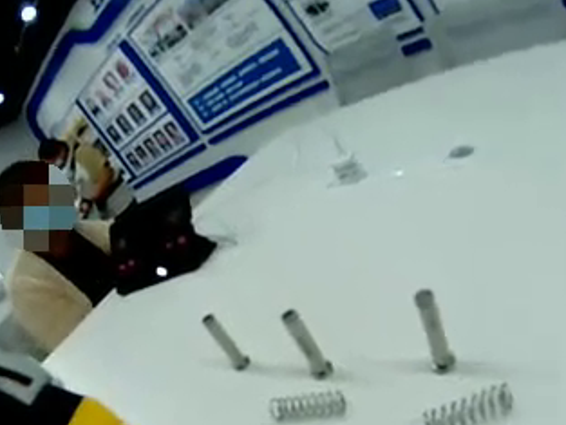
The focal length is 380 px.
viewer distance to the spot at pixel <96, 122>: 3.4 metres
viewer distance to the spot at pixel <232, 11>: 2.2 metres
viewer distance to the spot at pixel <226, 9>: 2.2 metres
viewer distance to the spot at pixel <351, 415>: 0.2 metres
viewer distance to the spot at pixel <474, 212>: 0.3 metres
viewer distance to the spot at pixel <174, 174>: 3.4 metres
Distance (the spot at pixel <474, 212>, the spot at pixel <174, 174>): 3.3 metres
